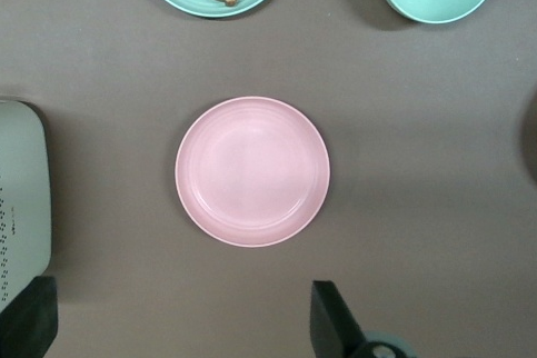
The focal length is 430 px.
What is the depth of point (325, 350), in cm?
13.1
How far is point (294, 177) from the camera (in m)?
0.574
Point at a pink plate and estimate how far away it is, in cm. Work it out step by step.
Position in the image: (251, 171)
Opposite edges: (176, 171), (329, 171)
Apparent size = 329 − 176 = 153 px
Actual size ≈ 20.1 cm
Depth = focal length × actual size / apparent size = 430 × 20.1 / 153 = 56.5 cm
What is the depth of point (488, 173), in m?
0.568
